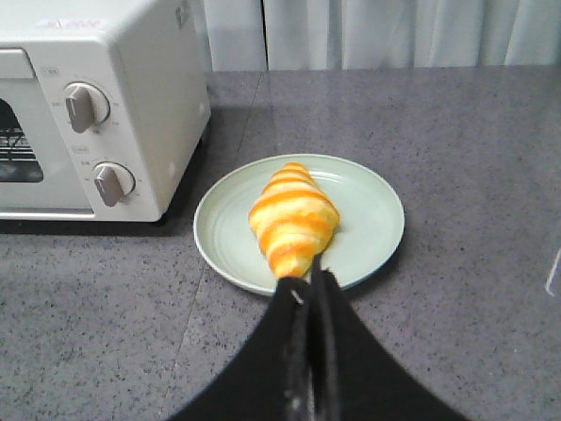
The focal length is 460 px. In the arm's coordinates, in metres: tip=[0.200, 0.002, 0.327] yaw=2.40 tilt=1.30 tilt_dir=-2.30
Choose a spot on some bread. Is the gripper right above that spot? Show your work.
Bread: at (294, 218)
Going straight down, the gripper lands: below the image
Gap right in the image ≈ -0.019 m
Gap up in the image ≈ 0.234 m
Image right, in the arm's axes = (cos(yaw), sin(yaw)) = (cos(2.40), sin(2.40)) = (-0.737, 0.675)
Image up, in the arm's axes = (-sin(yaw), cos(yaw)) = (-0.675, -0.737)
Move = gap right × image right + gap up × image up = -0.019 × (-0.737, 0.675) + 0.234 × (-0.675, -0.737) = (-0.144, -0.185) m
Target = tip + move = (0.200, 0.002) + (-0.144, -0.185) = (0.056, -0.183) m
Length of the move = √((-0.144)² + (-0.185)²) = 0.234 m
Lined up (within 0.02 m)? 0.234 ≥ 0.02, so no
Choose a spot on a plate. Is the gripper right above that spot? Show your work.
Plate: at (368, 236)
Going straight down, the gripper lands: below the image
Gap right in the image ≈ 0.047 m
Gap up in the image ≈ 0.249 m
Image right, in the arm's axes = (cos(yaw), sin(yaw)) = (cos(2.40), sin(2.40)) = (-0.737, 0.675)
Image up, in the arm's axes = (-sin(yaw), cos(yaw)) = (-0.675, -0.737)
Move = gap right × image right + gap up × image up = 0.047 × (-0.737, 0.675) + 0.249 × (-0.675, -0.737) = (-0.203, -0.152) m
Target = tip + move = (0.200, 0.002) + (-0.203, -0.152) = (-0.003, -0.150) m
Length of the move = √((-0.203)² + (-0.152)²) = 0.254 m
Lined up (within 0.02 m)? 0.254 ≥ 0.02, so no
